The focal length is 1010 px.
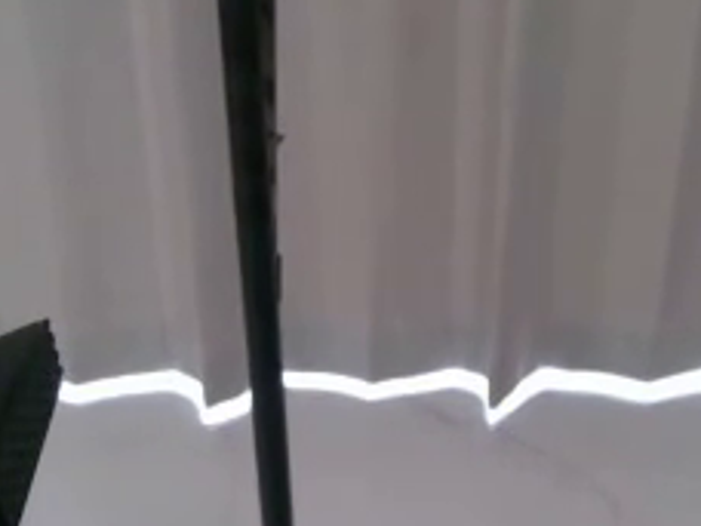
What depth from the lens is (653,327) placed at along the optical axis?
58.18 inches

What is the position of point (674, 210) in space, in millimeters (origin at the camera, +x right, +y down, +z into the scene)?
(453, -70, 1403)

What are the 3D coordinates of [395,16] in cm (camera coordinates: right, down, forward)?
(5.8, -30.9, 131.6)

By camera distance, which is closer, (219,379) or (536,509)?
(536,509)

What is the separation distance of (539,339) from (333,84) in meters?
0.485

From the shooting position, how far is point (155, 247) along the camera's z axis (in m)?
1.459

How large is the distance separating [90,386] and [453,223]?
0.587 meters

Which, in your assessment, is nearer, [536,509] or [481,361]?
[536,509]

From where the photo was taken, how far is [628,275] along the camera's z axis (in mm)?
1448

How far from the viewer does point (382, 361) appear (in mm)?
1508

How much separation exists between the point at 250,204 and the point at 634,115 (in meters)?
0.865

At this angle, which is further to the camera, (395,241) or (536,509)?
(395,241)

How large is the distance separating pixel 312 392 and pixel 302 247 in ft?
0.715

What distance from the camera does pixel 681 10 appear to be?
50.95 inches

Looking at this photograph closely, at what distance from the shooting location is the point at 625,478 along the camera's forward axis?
129.9 centimetres

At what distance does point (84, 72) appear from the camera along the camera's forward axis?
1356 millimetres

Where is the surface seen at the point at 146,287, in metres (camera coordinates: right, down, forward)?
(-0.300, 0.039, 1.484)

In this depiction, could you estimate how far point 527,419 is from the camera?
1.421m

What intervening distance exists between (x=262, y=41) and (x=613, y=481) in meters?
0.901

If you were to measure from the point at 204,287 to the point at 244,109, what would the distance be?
88.8 centimetres

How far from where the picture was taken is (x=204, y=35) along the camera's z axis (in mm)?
1304
